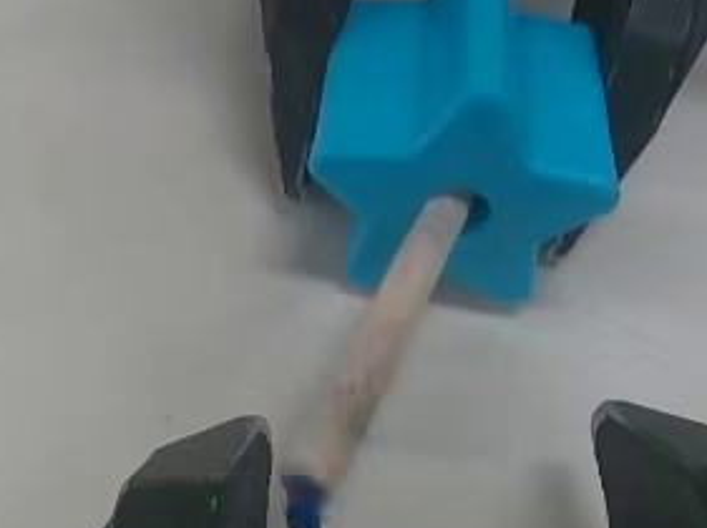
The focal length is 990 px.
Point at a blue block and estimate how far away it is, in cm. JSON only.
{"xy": [456, 91], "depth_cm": 10.4}
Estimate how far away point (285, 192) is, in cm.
12.7
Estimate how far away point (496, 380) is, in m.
0.122
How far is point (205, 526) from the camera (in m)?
0.070
